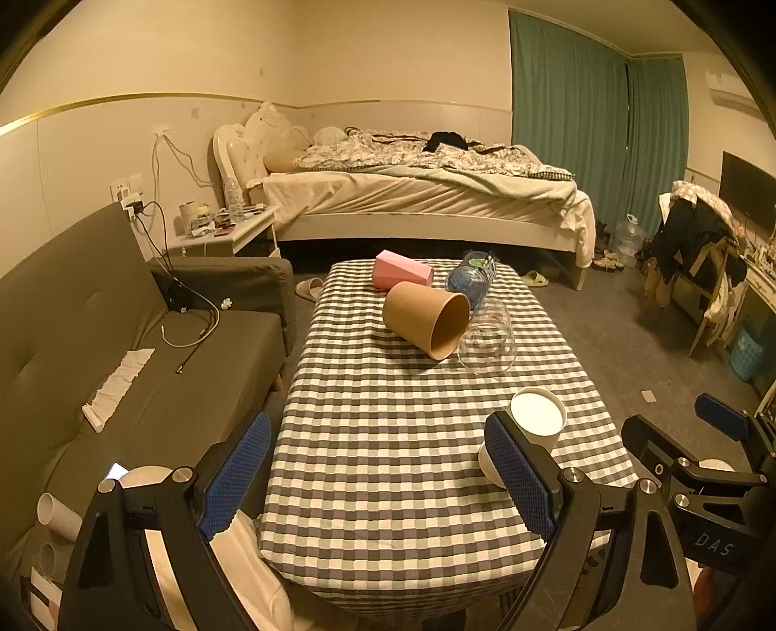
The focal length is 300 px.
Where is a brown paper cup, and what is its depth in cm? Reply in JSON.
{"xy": [432, 318], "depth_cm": 34.3}
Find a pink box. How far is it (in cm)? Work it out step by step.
Position in the image: (392, 268)
Edge pixels: (374, 266), (429, 285)
Size in the image = √((429 - 374)² + (285 - 266)²) = 58 px
Actual size ≈ 10.1 cm
Distance from the camera = focal length × actual size / size in the image = 300 × 10.1 / 58 = 52.2 cm
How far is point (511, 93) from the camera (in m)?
2.040
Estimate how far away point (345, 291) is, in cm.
52.9
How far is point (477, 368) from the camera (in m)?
0.374
